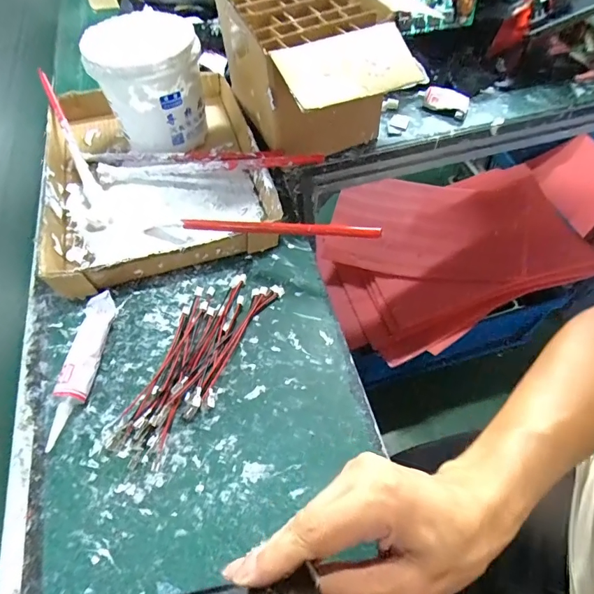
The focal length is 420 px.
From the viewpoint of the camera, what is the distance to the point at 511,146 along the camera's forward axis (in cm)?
57.9

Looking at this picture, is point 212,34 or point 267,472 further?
point 212,34

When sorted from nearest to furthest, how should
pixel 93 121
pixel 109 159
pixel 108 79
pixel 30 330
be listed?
pixel 30 330, pixel 108 79, pixel 109 159, pixel 93 121

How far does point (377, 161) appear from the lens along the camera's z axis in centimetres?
53.8

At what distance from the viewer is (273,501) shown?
315 mm

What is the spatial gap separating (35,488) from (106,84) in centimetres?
40.4

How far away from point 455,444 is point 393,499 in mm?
430

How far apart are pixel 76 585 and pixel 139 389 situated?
0.455ft

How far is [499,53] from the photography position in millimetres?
585

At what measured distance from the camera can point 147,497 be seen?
31.9 cm

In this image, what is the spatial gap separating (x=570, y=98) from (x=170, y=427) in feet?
2.075

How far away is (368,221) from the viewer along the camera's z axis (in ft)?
3.563

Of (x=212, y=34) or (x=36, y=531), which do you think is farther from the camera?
(x=212, y=34)

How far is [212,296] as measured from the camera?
1.356ft

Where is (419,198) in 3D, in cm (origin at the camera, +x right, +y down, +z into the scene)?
(31.0, -24.8, 103.4)

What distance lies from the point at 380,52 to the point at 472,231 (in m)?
0.715

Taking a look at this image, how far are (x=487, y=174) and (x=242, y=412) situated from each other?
0.979 m

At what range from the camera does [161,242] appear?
452mm

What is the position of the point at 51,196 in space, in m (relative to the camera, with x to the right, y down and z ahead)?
(-0.271, -0.112, 0.466)

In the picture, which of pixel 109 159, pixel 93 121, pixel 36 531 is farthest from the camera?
pixel 93 121

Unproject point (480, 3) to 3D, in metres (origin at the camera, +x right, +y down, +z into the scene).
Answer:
(0.243, -0.388, 0.534)

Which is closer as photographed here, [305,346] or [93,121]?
[305,346]

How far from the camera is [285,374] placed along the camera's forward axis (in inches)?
14.41
